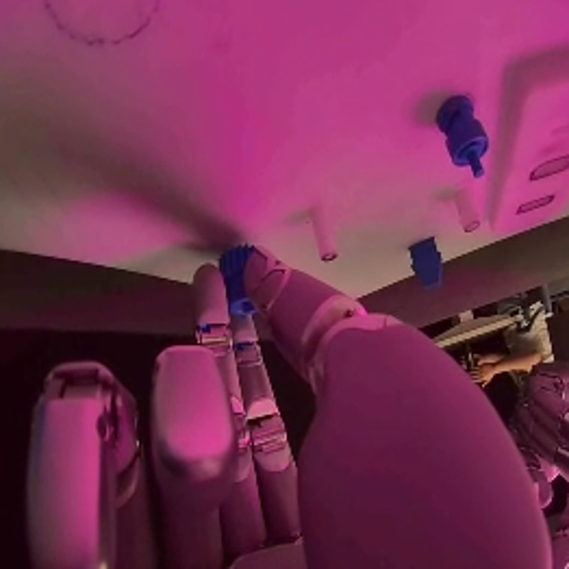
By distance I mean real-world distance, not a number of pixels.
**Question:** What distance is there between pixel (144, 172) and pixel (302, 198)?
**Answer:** approximately 0.061 m

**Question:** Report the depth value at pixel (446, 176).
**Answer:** approximately 0.122 m

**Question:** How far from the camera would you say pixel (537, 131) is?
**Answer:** approximately 0.082 m

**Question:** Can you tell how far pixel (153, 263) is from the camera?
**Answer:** approximately 0.129 m

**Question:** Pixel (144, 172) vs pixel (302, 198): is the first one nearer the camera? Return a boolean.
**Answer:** true

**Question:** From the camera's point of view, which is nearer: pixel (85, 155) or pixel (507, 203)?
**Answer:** pixel (85, 155)

